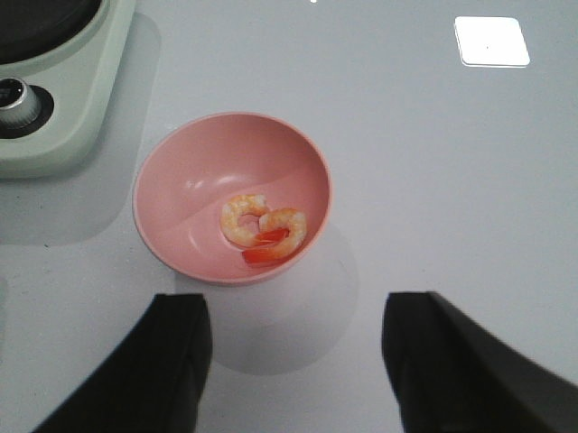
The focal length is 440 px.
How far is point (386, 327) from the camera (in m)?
0.11
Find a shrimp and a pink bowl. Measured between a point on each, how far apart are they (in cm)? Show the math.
Shrimp: pixel (290, 218), depth ~ 33.4 cm
Pink bowl: pixel (219, 157), depth ~ 35.0 cm
Gap in the image plane ~ 7.3 cm
Depth gap = 35.0 - 33.4 = 1.6 cm
Distance = sqrt(gap in the image plane**2 + depth gap**2) = sqrt(7.3**2 + 1.6**2) = 7.5 cm
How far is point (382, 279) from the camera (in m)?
0.34
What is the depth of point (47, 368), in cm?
30.4
